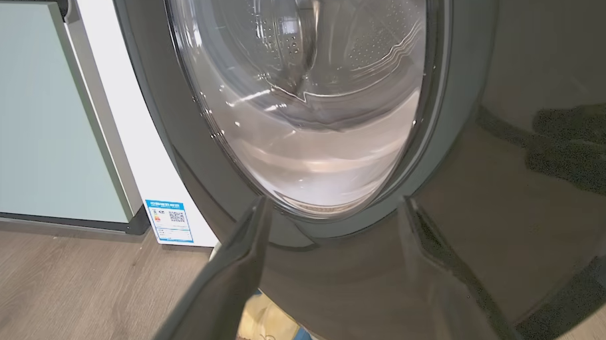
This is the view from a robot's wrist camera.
Q: Can you tell how far the pale yellow clothes located at [263, 325] is from the camera?
(a) 487 mm
(b) 281 mm
A: (a) 487 mm
Q: Depth reading at the spot at pixel [47, 149]?
(a) 135 mm
(b) 542 mm
(c) 271 mm
(d) 67 mm
A: (b) 542 mm
Q: How far is the spot at pixel [0, 280] from where the picture was taken?
(a) 338 mm
(b) 659 mm
(c) 2504 mm
(d) 1285 mm
A: (b) 659 mm
Q: How distant is the spot at pixel [118, 166] from the spot at pixel [161, 255]?
(a) 122 mm
(b) 226 mm
(c) 66 mm
(d) 417 mm
A: (b) 226 mm
Q: Is the distance from the camera to the spot at pixel [89, 95] smaller than the distance from the camera to the spot at pixel [48, 188]?
(a) No
(b) Yes
A: (b) Yes
Q: Depth reading at the spot at pixel [83, 299]?
(a) 912 mm
(b) 625 mm
A: (b) 625 mm
